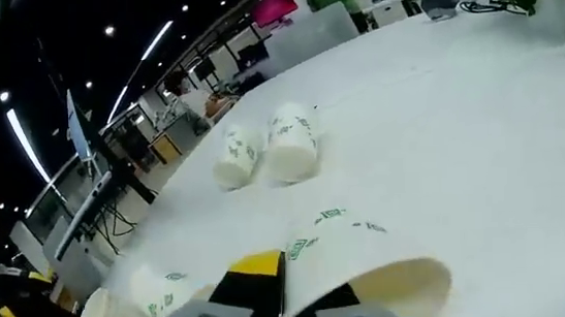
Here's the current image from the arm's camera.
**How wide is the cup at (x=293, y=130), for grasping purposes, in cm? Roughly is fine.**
~6 cm

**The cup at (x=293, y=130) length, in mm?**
~105 mm

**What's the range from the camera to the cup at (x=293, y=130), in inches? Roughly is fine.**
~10 in

